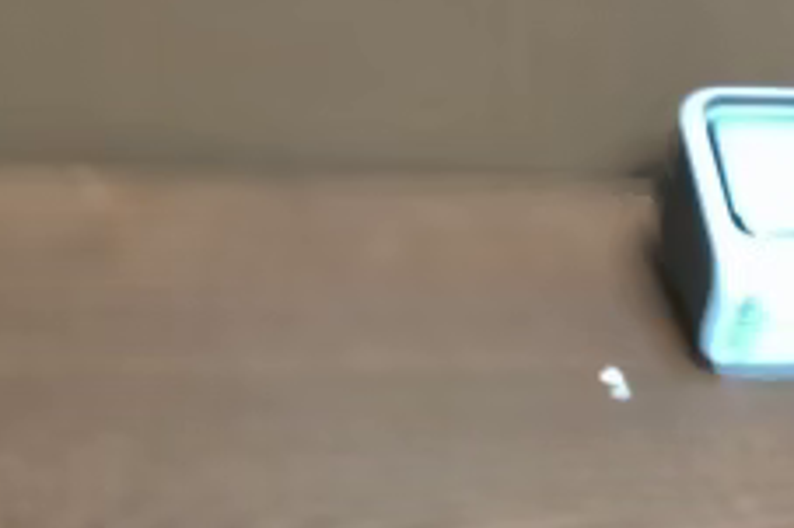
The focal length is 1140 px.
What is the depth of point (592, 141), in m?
0.653
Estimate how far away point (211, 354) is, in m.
0.528
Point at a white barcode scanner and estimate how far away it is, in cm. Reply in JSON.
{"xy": [785, 277], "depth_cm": 51.4}
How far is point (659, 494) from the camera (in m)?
0.491
